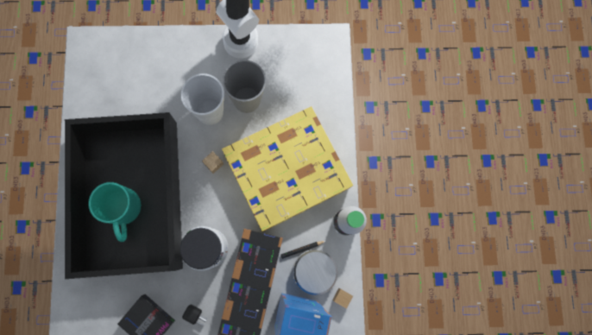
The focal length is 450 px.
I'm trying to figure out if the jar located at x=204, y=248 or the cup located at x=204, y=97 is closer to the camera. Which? The jar
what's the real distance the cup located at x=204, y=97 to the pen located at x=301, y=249 36.9 cm
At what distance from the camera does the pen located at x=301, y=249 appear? 89.1 cm
